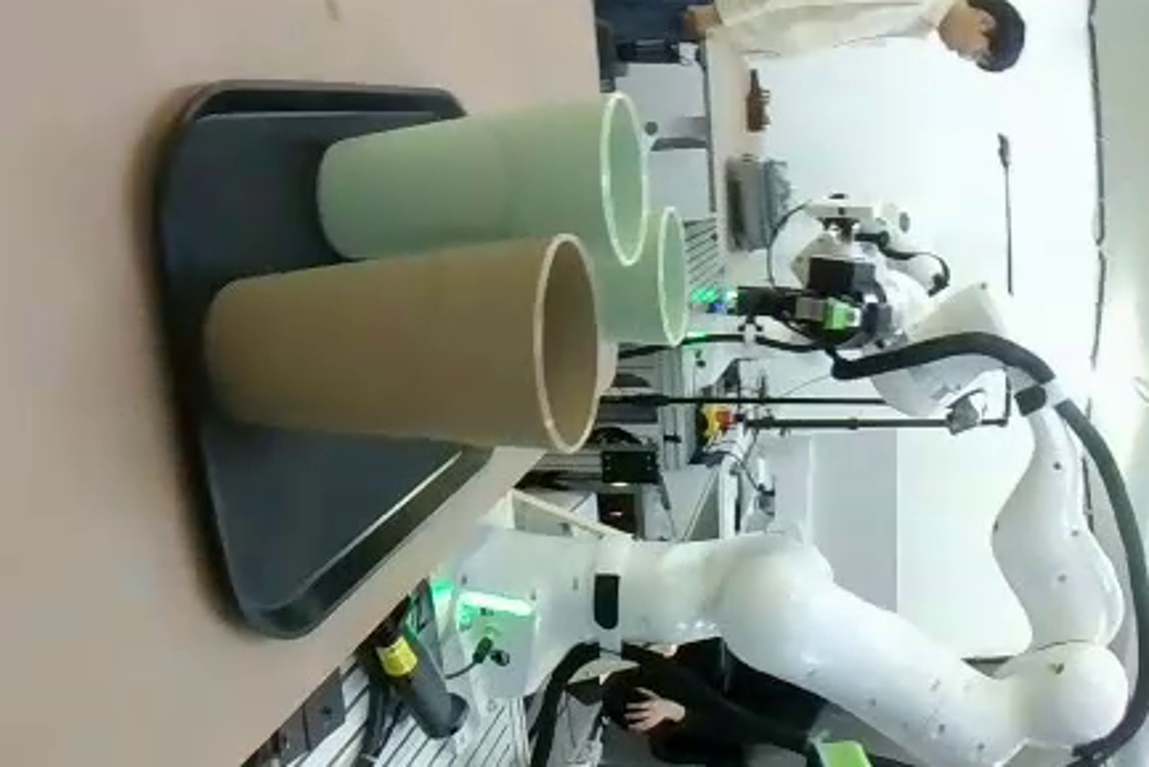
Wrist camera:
how wide the tan-brown cup at (468, 343) is? -> roughly 2.8 inches
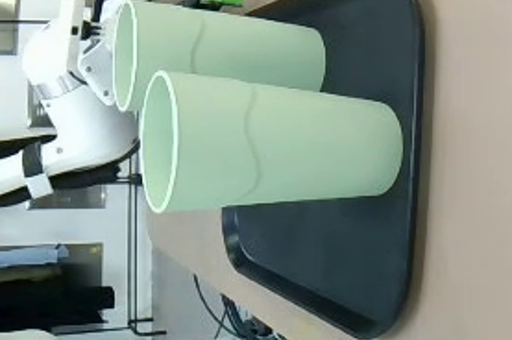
how wide the mint cup at (226, 143) is? -> roughly 2.8 inches
